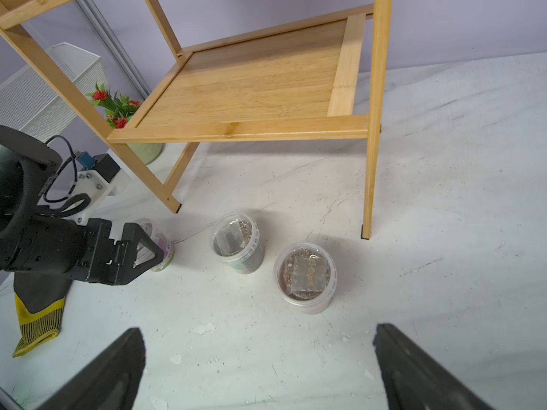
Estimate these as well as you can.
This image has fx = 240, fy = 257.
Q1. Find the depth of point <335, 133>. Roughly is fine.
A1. Looking through the camera, point <335, 133> is about 216 millimetres away.

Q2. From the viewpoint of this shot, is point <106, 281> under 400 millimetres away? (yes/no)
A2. yes

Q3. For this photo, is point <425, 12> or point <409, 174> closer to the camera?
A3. Looking at point <425, 12> and point <409, 174>, the camera sits closer to point <409, 174>.

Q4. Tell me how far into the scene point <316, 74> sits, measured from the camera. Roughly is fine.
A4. The distance between the lens and point <316, 74> is 279 millimetres.

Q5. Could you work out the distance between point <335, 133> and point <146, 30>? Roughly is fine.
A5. Straight-line distance, point <335, 133> to point <146, 30>: 699 millimetres.

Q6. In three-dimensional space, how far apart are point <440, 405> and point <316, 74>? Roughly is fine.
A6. The real-world distance between point <440, 405> and point <316, 74> is approximately 282 millimetres.

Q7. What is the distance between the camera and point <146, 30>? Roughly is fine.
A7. In camera coordinates, point <146, 30> has a depth of 637 millimetres.

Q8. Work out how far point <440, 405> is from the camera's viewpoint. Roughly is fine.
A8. Point <440, 405> sits 68 millimetres from the camera.

